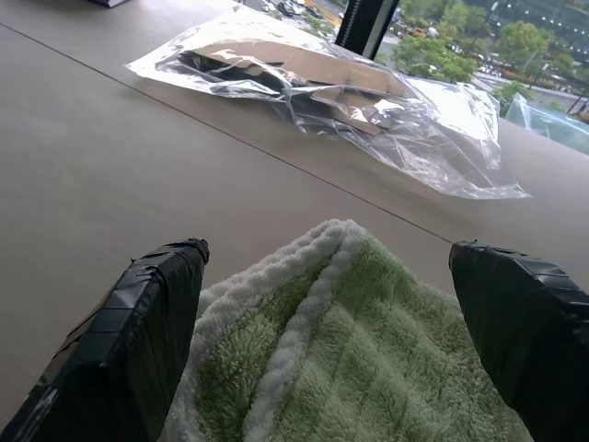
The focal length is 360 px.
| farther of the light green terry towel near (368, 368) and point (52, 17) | Point (52, 17) |
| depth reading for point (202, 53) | 32.9 centimeters |
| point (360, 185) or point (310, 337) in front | Point (310, 337) |
